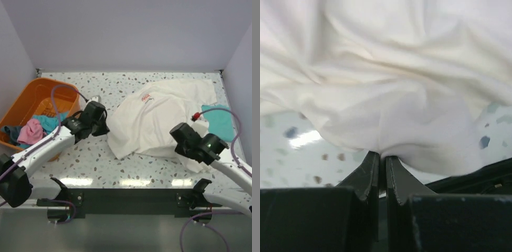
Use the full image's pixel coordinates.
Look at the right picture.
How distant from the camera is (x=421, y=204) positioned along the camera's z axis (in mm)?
32

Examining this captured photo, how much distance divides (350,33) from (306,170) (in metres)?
0.166

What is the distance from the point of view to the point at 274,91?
0.661ft

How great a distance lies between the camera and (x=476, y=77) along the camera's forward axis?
18.5 centimetres

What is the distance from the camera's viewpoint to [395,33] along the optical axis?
18.3 cm

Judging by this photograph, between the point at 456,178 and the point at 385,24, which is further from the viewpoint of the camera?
the point at 456,178

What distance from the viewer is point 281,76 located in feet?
0.658

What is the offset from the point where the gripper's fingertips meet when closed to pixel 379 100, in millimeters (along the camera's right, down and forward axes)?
(-3, -41, 21)

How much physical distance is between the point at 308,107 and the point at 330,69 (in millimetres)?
42

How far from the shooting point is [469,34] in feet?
0.588

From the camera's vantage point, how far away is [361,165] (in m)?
0.108

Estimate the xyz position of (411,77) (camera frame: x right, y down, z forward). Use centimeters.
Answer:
(2.3, -4.3, 18.6)

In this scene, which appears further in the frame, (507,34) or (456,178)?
(456,178)

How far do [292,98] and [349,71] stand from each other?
63 mm

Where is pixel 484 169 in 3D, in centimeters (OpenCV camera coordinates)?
(11.1, 5.0, 23.2)

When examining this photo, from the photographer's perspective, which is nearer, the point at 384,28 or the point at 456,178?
the point at 384,28

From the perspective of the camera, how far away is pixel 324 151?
0.239 m

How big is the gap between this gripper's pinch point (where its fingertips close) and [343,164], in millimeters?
109

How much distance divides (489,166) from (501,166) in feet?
0.041

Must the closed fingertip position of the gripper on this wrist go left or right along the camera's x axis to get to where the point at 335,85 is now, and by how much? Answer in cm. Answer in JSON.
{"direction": "left", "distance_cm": 4.4}

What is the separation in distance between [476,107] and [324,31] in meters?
0.162

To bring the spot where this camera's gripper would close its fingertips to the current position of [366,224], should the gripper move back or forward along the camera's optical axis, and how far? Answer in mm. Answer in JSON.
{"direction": "back", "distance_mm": 96}

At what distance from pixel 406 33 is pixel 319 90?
95 mm

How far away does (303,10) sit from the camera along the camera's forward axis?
179 mm

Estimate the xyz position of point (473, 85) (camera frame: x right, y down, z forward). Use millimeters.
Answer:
(81, -38, 191)
